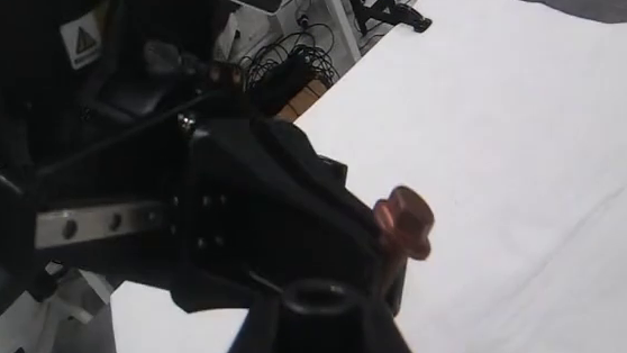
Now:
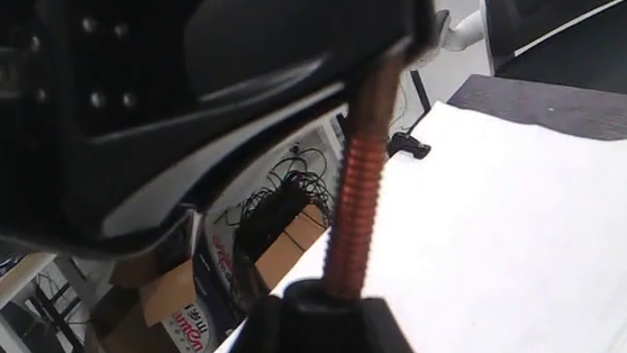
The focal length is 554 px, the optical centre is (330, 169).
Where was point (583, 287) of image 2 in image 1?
[557, 163]
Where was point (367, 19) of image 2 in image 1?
moved
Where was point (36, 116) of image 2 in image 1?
moved
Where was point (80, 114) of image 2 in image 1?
moved
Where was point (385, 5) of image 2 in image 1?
moved
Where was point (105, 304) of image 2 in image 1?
hidden
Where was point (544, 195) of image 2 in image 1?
[536, 74]
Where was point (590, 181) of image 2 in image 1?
[584, 63]
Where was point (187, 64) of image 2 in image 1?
moved
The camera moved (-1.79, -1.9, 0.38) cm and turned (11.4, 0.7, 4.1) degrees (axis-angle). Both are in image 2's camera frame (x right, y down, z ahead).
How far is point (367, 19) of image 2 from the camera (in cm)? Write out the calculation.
In image 1: it moved, so can't triangulate
Estimated depth ≈ 8.0 cm
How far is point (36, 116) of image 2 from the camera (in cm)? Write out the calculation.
In image 1: it moved, so can't triangulate
Estimated depth ≈ 9.3 cm
